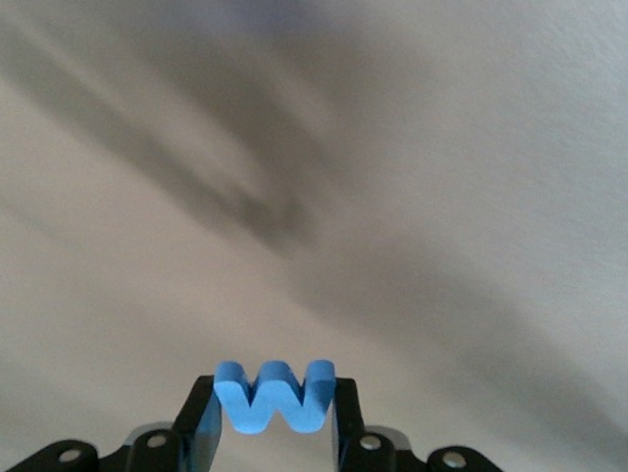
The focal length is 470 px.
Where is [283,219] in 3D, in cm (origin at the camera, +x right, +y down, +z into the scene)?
(-1.3, -0.7, 19.7)

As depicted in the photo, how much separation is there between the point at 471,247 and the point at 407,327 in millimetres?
62

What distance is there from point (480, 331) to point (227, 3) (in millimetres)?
176

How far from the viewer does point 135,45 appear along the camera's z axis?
0.156 metres

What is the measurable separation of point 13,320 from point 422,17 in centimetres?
31.1

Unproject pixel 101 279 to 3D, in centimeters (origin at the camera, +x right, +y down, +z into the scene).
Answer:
(-11.6, 2.4, 25.3)

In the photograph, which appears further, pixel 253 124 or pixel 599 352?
pixel 599 352

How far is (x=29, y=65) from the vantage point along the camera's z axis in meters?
0.169

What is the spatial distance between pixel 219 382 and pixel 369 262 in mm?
89

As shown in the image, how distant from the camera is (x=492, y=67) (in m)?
0.139

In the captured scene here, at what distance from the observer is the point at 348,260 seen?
0.207 m

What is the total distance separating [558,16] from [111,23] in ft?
0.442

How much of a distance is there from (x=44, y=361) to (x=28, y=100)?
0.766 ft

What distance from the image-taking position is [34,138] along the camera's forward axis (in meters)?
0.193

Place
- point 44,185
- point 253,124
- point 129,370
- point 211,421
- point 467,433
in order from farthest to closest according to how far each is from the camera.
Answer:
point 129,370 > point 467,433 > point 44,185 > point 253,124 > point 211,421

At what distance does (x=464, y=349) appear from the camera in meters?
0.235

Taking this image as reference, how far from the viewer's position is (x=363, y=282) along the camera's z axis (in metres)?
0.215

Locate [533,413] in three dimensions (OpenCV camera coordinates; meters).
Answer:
(0.123, 0.099, 0.262)

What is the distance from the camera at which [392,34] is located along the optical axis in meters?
0.138

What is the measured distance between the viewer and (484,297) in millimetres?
207

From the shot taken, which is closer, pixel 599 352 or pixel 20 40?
pixel 20 40

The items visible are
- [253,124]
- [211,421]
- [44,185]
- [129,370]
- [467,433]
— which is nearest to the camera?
[211,421]

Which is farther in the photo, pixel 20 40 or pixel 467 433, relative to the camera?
pixel 467 433
